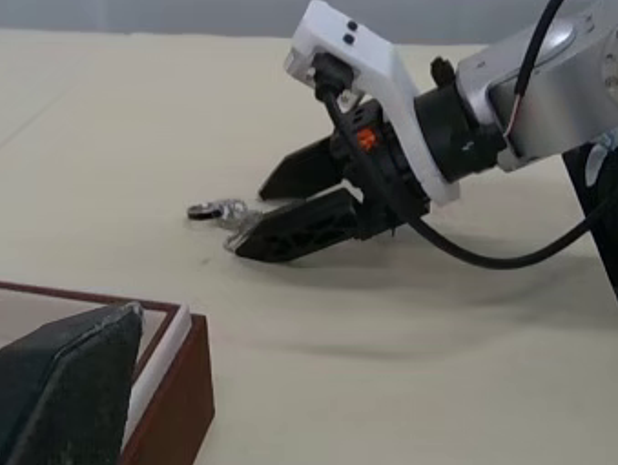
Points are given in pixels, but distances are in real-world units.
Kindly provide the distance between pixel column 480, row 117 and pixel column 323, row 181. Reply in plain English.
I get 10.3 centimetres.
Give the depth of pixel column 493, row 99 relative to the camera. Reply in plain English.
Approximately 33.0 centimetres.
Check: pixel column 409, row 365 nearer than 50 centimetres to camera? Return a boolean.
True
What distance is pixel column 480, row 117 from the camera at? Reply in plain English.
The depth is 33.1 centimetres.
I'm trying to figure out if pixel column 323, row 181 or pixel column 460, row 154 is closer to the camera. Which? Reply in plain English.
I'd say pixel column 460, row 154.
Tell me the distance between pixel column 460, row 154 and pixel column 301, row 152. Reply in plain English.
approx 10.7 centimetres
How far off is pixel column 493, row 99 from pixel column 409, row 365? Reply in plain English.
The distance is about 12.7 centimetres.
Give me the depth of pixel column 301, row 152. Reply in plain English.
Somewhere near 41.0 centimetres.
